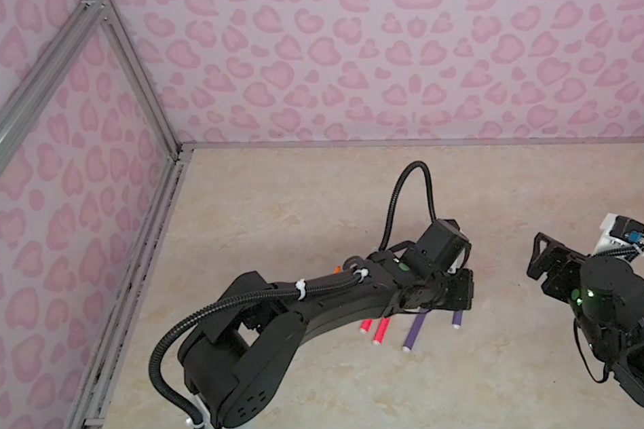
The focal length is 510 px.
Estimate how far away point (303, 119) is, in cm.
121.2
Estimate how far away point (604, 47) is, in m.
1.069
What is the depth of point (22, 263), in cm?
78.9
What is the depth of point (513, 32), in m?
1.044
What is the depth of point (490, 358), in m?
0.898
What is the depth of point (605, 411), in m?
0.848
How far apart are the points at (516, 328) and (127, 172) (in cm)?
86.0
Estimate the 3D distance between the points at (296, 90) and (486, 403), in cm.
75.3
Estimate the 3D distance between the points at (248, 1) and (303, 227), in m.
0.468
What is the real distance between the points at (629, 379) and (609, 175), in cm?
72.4
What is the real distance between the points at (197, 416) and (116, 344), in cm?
51.8
